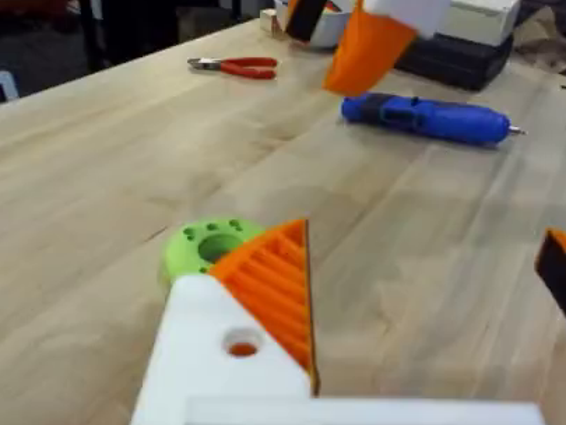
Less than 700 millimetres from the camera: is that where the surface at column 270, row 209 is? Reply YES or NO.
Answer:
YES
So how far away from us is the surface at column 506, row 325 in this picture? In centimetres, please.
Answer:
38.4 centimetres
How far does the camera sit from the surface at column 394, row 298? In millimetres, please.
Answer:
399 millimetres
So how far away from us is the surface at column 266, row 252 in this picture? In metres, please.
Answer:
0.171 metres
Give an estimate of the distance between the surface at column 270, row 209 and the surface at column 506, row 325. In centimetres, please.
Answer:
23.0 centimetres
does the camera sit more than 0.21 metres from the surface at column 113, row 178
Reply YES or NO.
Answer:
YES
